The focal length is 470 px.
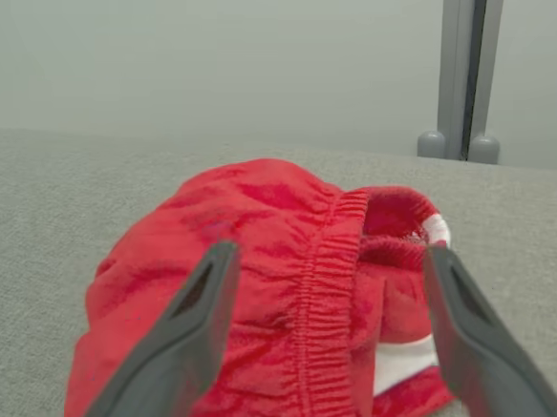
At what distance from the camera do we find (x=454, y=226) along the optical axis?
27.4 cm

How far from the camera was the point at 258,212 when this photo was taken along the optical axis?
6.85 inches

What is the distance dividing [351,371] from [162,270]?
8.1 centimetres

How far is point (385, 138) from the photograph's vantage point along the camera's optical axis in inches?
26.05

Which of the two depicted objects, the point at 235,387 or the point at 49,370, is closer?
the point at 235,387

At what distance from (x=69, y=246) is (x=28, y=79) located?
0.724m

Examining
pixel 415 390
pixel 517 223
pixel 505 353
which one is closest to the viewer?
pixel 505 353

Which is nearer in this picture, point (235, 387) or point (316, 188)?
point (235, 387)

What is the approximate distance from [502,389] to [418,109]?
592 millimetres

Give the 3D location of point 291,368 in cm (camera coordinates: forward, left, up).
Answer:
(14.8, -0.4, -5.1)

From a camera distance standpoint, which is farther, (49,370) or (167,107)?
(167,107)

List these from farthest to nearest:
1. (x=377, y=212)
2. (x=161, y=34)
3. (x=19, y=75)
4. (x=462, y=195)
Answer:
(x=19, y=75)
(x=161, y=34)
(x=462, y=195)
(x=377, y=212)

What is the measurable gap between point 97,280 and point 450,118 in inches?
20.83

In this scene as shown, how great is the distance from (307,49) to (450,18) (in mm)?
190

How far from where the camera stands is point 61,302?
269mm

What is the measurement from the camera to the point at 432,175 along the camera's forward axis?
338mm

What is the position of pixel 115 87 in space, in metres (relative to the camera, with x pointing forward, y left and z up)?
(0.828, 0.270, 0.203)

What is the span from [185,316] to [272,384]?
0.236ft

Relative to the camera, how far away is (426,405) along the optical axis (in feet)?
0.568

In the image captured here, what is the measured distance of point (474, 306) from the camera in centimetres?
8.5

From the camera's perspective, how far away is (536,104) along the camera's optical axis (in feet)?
1.789

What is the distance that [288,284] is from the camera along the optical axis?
0.153 metres

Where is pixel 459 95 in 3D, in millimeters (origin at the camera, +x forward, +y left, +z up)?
(587, -233, 147)
